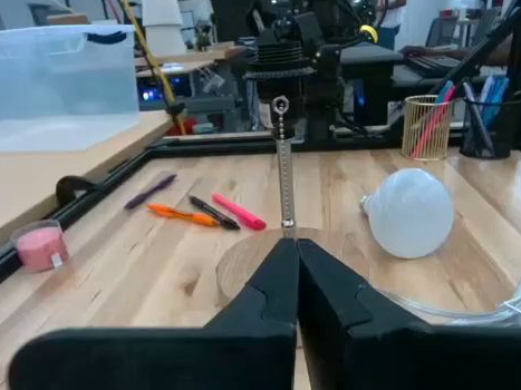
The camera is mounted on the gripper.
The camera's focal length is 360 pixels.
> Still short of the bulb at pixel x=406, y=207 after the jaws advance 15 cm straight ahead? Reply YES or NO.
YES
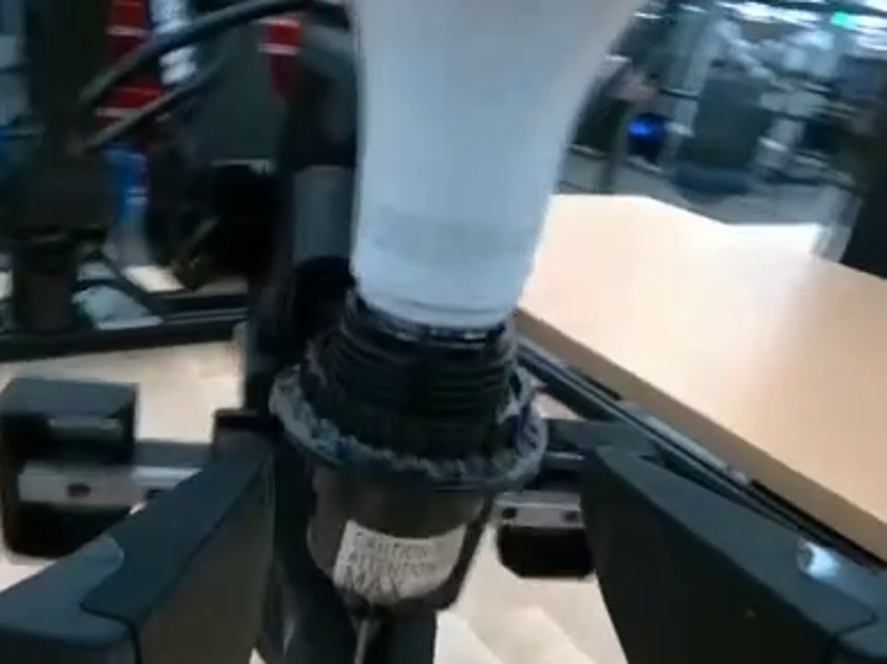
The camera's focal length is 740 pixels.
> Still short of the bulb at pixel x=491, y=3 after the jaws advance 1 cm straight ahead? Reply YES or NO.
YES
